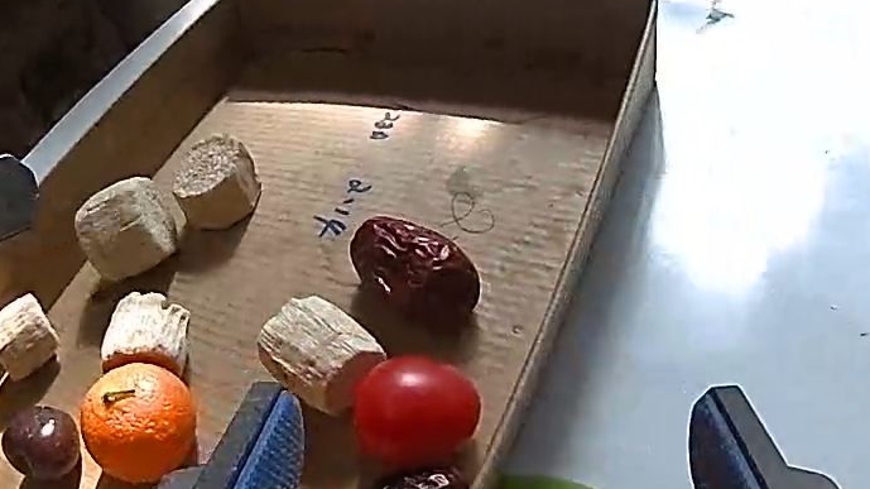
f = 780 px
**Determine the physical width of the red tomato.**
approximately 31mm

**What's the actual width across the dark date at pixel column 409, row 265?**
approximately 25mm

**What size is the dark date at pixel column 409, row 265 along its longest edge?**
approximately 43mm

